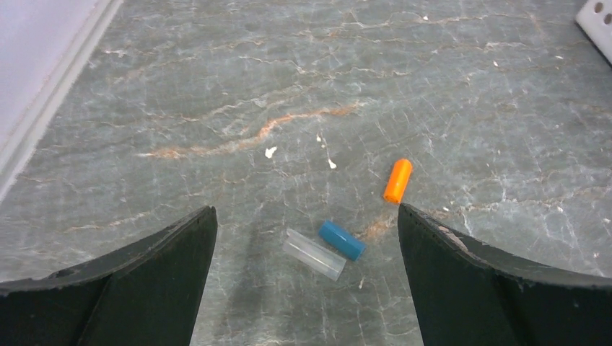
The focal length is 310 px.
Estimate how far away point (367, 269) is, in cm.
19.8
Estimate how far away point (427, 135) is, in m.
0.241
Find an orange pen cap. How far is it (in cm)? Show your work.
Position in the image: (402, 169)
Endpoints: (390, 202), (406, 159)
Span in the image = √((406 - 390)² + (202 - 159)²) = 46 px
Actual span ≈ 3.2 cm
Depth = focal length · actual span / span in the image = 310 · 3.2 / 46 = 21.6 cm
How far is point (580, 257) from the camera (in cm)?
20.0
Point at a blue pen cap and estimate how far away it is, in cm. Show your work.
Position in the image: (332, 233)
Endpoints: (321, 227), (361, 253)
Span in the image = √((361 - 321)² + (253 - 227)²) = 48 px
Actual span ≈ 3.0 cm
Depth = focal length · actual span / span in the image = 310 · 3.0 / 48 = 19.4 cm
